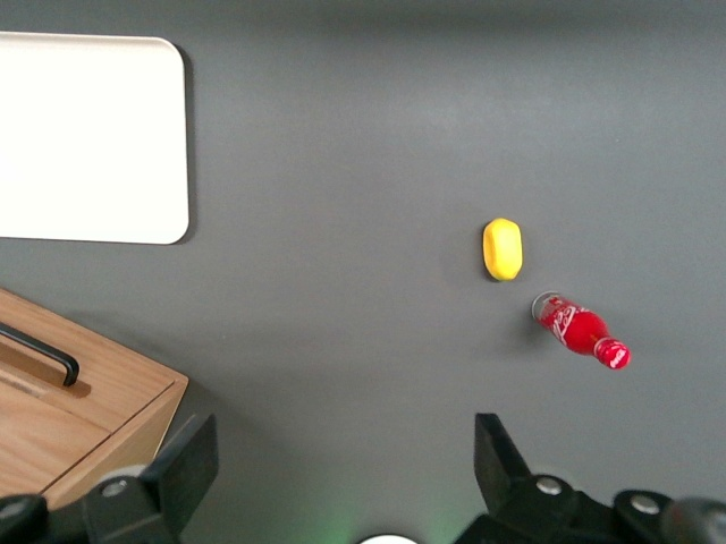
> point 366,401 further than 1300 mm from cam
No
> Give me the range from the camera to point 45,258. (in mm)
607
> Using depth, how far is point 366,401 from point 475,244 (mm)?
277
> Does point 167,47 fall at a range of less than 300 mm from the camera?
No
